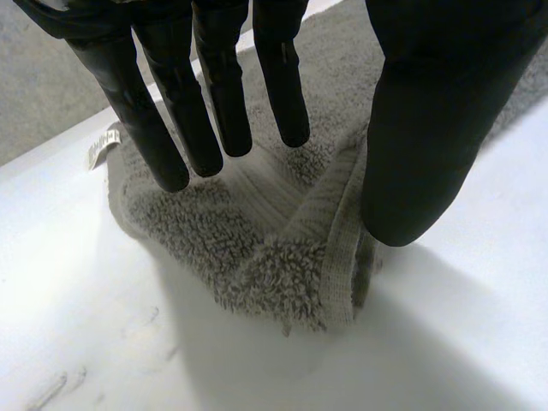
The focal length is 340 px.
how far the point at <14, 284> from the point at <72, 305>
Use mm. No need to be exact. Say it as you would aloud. seventy-three millimetres
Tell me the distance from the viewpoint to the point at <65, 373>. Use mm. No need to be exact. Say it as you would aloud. one hundred thirty-three millimetres
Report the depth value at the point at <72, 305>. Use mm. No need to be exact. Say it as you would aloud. one hundred sixty-seven millimetres
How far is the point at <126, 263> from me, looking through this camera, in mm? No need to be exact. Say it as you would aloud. one hundred seventy-six millimetres
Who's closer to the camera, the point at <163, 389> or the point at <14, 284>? the point at <163, 389>
